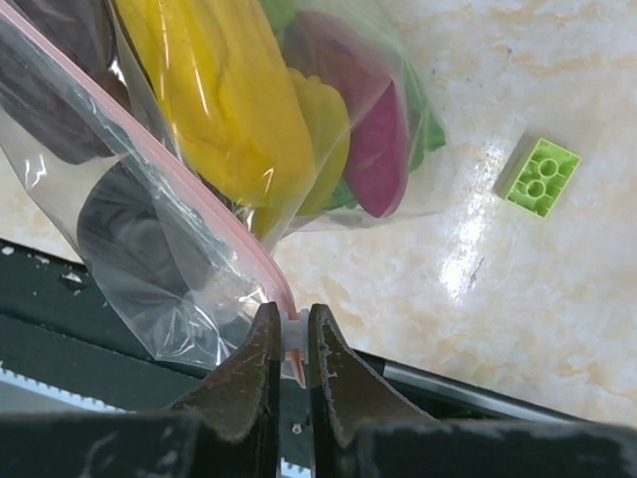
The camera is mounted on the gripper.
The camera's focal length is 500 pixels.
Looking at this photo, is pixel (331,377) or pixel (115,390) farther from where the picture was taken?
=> pixel (115,390)
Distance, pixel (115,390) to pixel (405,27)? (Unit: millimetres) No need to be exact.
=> 379
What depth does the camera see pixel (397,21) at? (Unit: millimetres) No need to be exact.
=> 350
